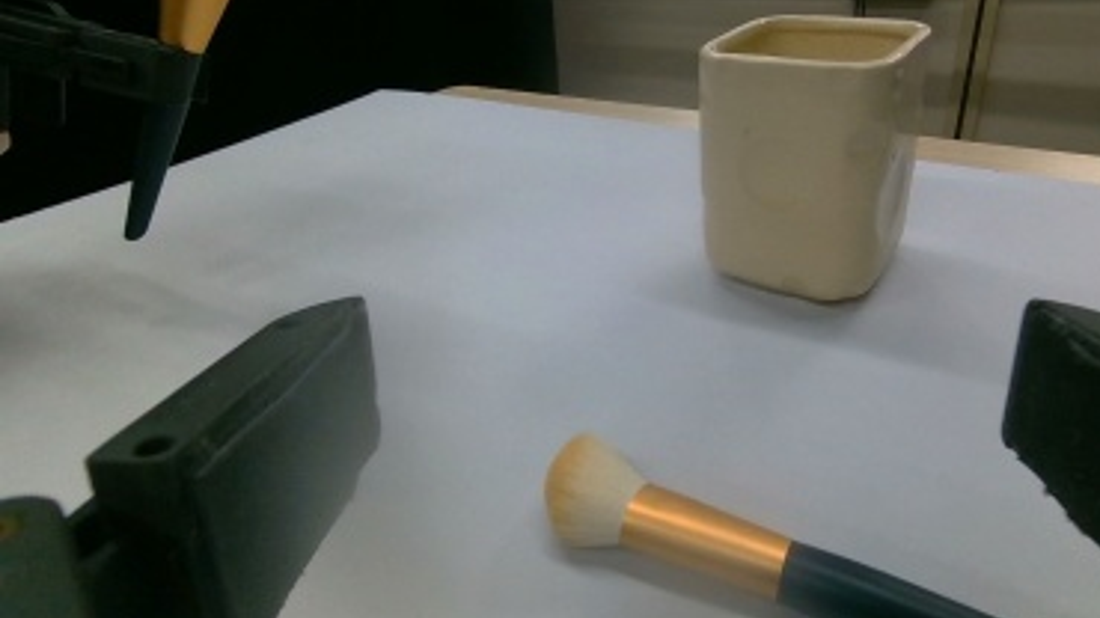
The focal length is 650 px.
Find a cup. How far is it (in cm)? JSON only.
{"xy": [813, 78], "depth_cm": 23.9}
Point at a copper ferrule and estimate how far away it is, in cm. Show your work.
Position in the image: (676, 527)
Endpoints: (625, 511), (782, 566)
Apparent span = √((782 - 625)² + (566 - 511)²) = 166 px
True span ≈ 4.6 cm
Distance = focal length × true span / apparent span = 650 × 4.6 / 166 = 18.0 cm
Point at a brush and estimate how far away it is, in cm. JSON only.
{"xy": [610, 509], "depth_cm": 18.9}
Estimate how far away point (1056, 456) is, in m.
0.08
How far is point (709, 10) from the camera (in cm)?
153.5
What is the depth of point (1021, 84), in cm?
132.2
